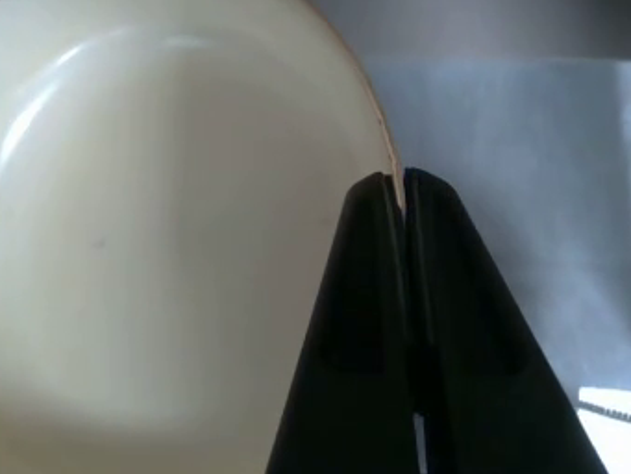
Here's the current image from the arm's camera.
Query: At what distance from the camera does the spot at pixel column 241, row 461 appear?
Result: approx. 172 millimeters
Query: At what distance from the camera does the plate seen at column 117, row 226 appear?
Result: approx. 194 millimeters
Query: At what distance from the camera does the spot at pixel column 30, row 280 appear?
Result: approx. 200 millimeters
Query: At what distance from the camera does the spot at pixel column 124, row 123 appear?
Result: approx. 191 millimeters
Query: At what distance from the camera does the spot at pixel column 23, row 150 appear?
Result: approx. 202 millimeters
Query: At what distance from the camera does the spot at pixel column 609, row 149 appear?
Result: approx. 787 millimeters
